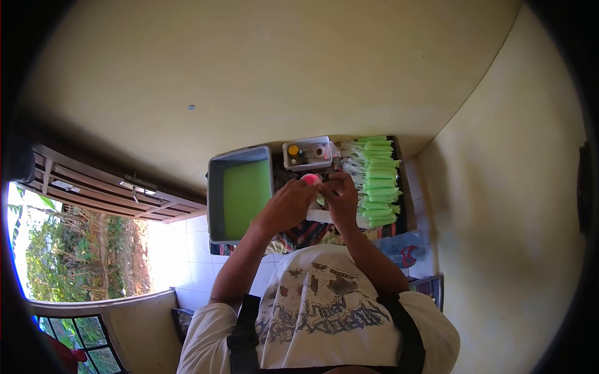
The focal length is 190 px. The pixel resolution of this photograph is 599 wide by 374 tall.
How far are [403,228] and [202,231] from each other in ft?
5.167

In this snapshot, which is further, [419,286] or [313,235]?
[419,286]

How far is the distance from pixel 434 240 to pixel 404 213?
49.5 cm

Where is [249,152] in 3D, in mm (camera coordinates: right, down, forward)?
(-223, -159, 807)

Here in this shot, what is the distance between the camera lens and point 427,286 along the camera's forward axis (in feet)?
3.061

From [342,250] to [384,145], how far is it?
0.534 m

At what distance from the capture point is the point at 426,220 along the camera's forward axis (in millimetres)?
1051

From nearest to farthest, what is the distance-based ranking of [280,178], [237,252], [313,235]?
[237,252], [313,235], [280,178]

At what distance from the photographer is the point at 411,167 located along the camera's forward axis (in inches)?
45.76

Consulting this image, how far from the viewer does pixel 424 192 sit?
3.430 ft

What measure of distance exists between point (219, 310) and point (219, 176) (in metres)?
0.668

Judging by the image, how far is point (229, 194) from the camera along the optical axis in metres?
0.878

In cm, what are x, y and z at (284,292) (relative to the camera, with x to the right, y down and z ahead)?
(-3.2, 19.7, 32.7)

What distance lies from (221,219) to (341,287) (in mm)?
658

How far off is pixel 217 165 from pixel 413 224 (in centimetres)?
93.2

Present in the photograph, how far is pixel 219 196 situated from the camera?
2.779 feet

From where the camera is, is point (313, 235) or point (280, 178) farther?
point (280, 178)

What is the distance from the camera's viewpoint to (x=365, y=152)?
0.768 m

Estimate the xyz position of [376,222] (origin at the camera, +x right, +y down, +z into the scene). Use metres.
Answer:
(0.312, 0.140, 0.740)

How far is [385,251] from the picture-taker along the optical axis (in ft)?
3.738

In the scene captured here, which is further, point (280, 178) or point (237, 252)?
point (280, 178)

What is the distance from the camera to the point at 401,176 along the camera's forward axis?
0.789 meters

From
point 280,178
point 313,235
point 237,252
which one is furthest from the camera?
point 280,178
